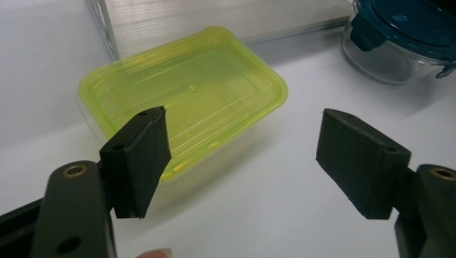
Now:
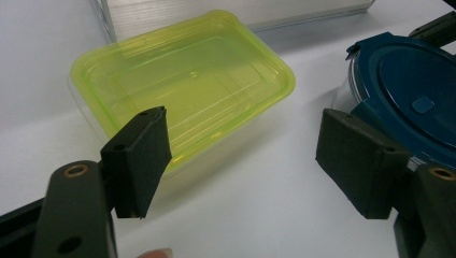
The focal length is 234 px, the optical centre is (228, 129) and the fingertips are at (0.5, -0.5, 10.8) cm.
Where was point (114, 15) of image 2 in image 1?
[117, 33]
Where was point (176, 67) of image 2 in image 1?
[176, 81]
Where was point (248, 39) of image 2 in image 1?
[243, 52]
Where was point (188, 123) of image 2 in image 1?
[188, 133]
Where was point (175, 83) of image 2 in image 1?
[175, 96]
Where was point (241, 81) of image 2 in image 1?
[237, 92]
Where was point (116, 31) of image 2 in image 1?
[119, 48]
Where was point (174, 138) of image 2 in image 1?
[175, 147]
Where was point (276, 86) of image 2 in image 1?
[271, 96]
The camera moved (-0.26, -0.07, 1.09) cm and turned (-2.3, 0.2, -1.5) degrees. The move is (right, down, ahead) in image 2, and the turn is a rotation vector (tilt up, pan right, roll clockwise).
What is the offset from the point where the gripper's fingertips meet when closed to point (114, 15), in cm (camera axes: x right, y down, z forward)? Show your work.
Same point in image 1: (117, 33)
Lens distortion: small
Corrected for the turn = (117, 33) rotated by (2.3, -0.2, 1.5) degrees = (117, 19)
Shift in y = 19 - 15 = 4 px, too small to triangulate
Depth by eye ~ 24.5 cm
Right of the camera = (x - centre x) * depth / focal length = (114 - 228) * 24.5 / 234 = -11.9 cm
Down from the camera = (y - centre y) * depth / focal length = (15 - 129) * 24.5 / 234 = -11.9 cm
Offset = (right, down, depth) - fingertips = (-11.9, -11.9, 24.5) - (0.5, -0.5, 10.8) = (-12.4, -11.4, 13.7) cm
Between the fingers? no
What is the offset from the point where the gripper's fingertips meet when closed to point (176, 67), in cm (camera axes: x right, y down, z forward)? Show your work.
Same point in image 1: (176, 81)
Lens distortion: small
Corrected for the turn = (176, 81) rotated by (2.3, -0.2, 1.5) degrees = (176, 70)
Shift in y = 70 - 67 = 3 px, too small to triangulate
Depth by eye ~ 18.5 cm
Right of the camera = (x - centre x) * depth / focal length = (176 - 228) * 18.5 / 234 = -4.1 cm
Down from the camera = (y - centre y) * depth / focal length = (67 - 129) * 18.5 / 234 = -4.9 cm
Offset = (right, down, depth) - fingertips = (-4.1, -4.9, 18.5) - (0.5, -0.5, 10.8) = (-4.6, -4.4, 7.7) cm
Between the fingers? no
